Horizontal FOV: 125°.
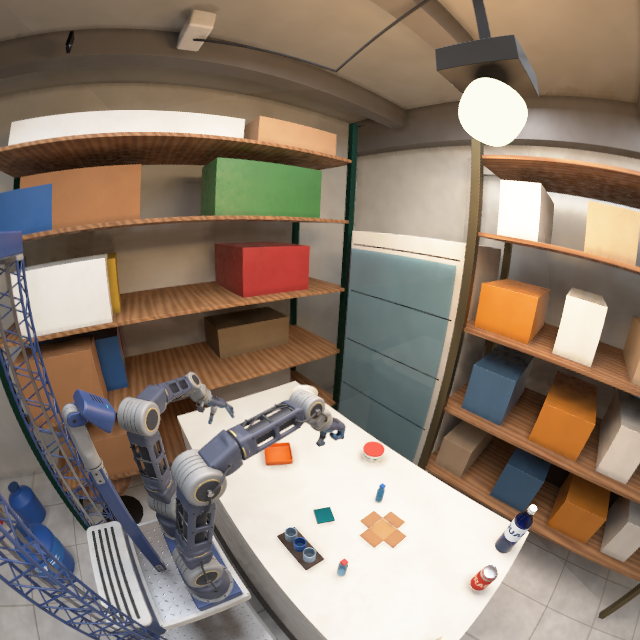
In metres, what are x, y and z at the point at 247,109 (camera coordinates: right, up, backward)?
(-0.623, 1.810, -2.017)

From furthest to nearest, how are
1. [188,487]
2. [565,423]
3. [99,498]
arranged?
[565,423] > [99,498] > [188,487]

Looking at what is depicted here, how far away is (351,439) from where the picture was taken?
145.6 centimetres

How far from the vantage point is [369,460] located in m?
1.286

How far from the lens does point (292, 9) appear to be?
2.866 ft

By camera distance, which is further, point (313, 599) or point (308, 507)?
point (308, 507)

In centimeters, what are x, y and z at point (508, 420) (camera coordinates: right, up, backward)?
(110.3, -58.8, -140.1)

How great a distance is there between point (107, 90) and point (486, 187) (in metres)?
3.031

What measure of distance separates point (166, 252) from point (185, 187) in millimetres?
530

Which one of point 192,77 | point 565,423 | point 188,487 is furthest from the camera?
point 192,77

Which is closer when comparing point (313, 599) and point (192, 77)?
point (313, 599)

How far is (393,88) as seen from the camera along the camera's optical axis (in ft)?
5.746

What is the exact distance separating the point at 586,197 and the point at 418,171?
5.055ft

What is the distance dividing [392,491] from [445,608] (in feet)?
1.935

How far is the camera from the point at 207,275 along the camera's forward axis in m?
2.290

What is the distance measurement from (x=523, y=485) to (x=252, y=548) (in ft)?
4.902

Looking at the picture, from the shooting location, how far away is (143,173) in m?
1.710

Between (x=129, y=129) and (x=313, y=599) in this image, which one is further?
(x=129, y=129)

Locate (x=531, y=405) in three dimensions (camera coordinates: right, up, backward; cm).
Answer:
(138.9, -56.2, -152.2)

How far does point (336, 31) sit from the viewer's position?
3.527 ft

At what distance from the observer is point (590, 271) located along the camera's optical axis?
4.588ft

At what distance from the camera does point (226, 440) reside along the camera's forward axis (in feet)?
1.818

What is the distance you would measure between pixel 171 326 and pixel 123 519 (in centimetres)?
187.8
